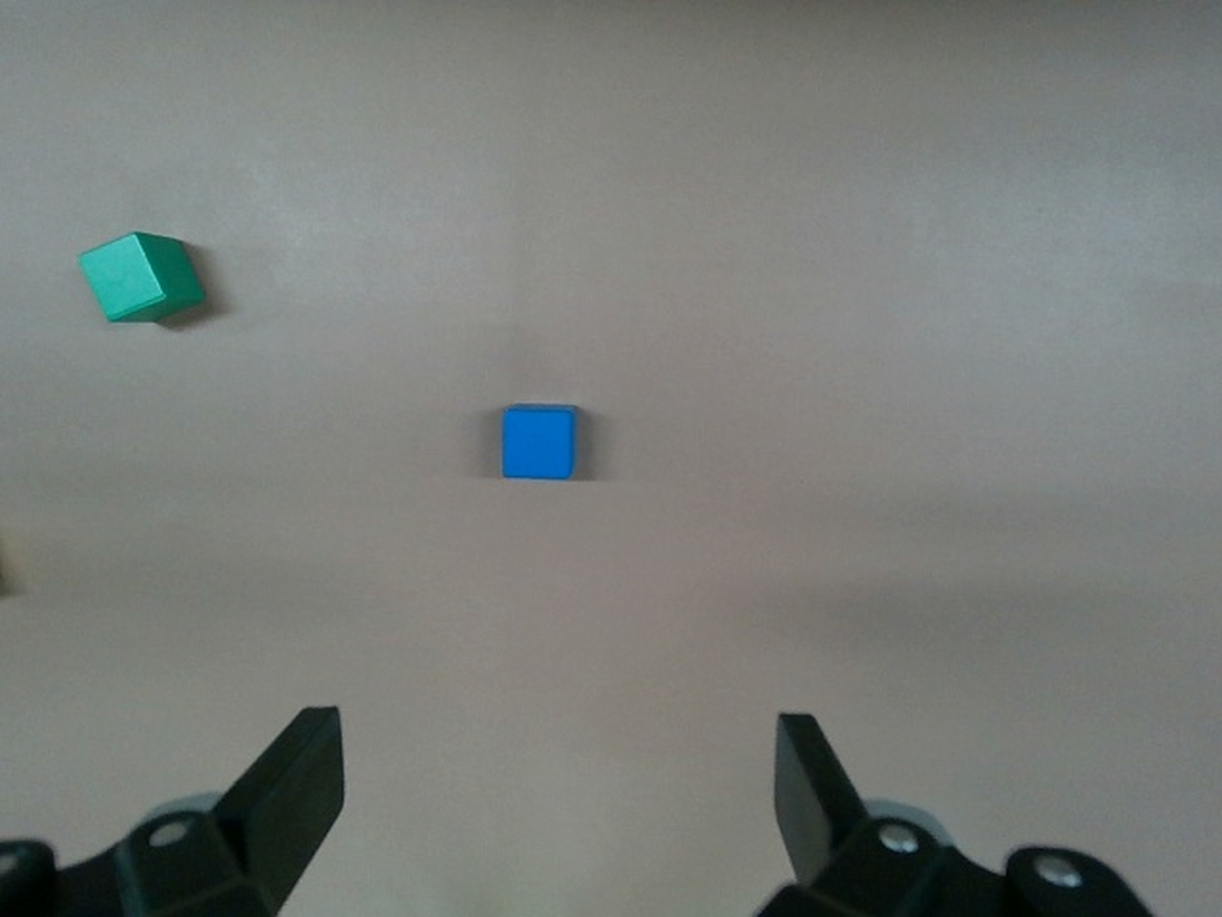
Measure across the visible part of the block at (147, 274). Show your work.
True size ≈ 6.9 cm
Endpoints: (95, 297), (188, 257)
Apparent size = √((188 − 95)² + (297 − 257)²) = 101 px
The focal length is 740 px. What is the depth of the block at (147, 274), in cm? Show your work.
Distance = focal length × true size ÷ apparent size = 740 × 6.9 ÷ 101 = 50.6 cm
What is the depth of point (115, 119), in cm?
54.3
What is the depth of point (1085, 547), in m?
0.579
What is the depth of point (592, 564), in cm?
59.4
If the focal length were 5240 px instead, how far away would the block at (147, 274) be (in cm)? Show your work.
Distance = focal length × true size ÷ apparent size = 5240 × 6.9 ÷ 101 = 358.0 cm
